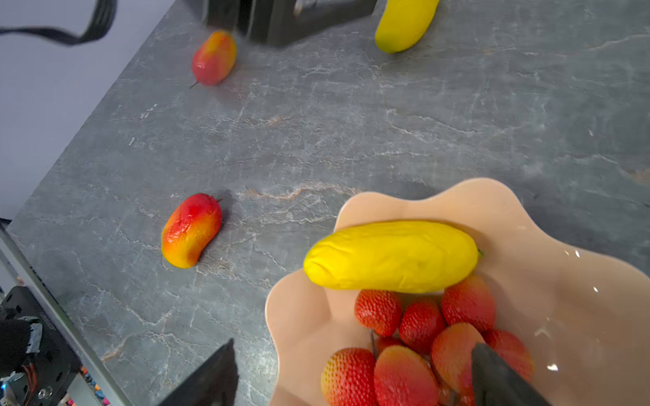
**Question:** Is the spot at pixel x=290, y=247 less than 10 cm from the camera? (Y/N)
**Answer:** N

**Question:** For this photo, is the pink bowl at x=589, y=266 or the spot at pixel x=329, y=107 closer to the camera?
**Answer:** The pink bowl at x=589, y=266

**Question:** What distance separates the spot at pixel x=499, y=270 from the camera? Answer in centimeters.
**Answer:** 19.3 cm

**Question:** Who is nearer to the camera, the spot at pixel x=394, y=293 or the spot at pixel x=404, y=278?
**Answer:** The spot at pixel x=404, y=278

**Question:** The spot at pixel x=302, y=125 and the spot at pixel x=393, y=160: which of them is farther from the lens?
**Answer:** The spot at pixel x=302, y=125

